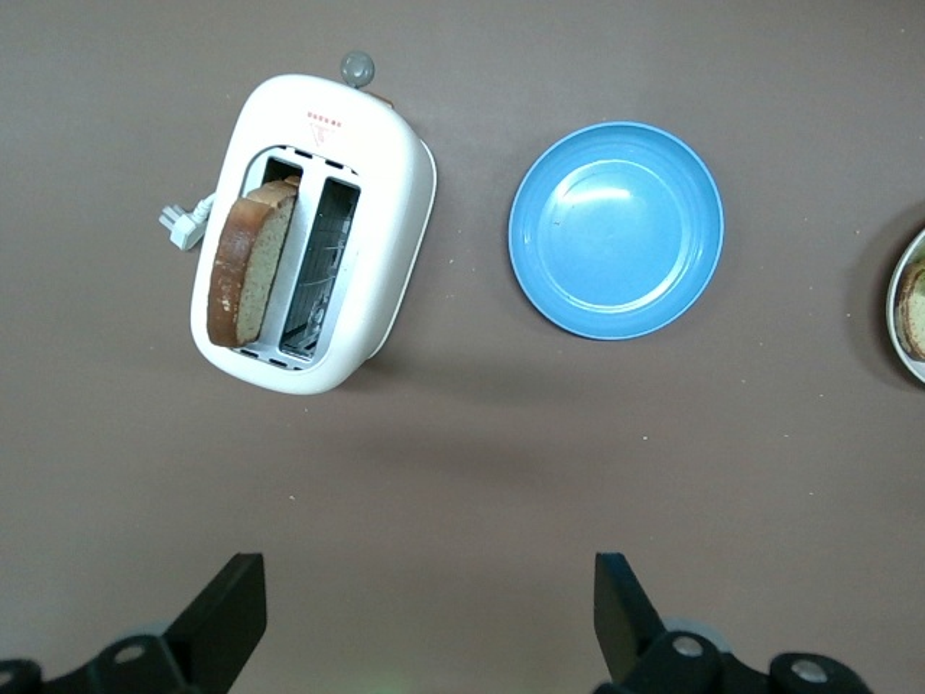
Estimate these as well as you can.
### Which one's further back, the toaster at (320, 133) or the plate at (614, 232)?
The plate.

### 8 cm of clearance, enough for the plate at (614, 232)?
No.

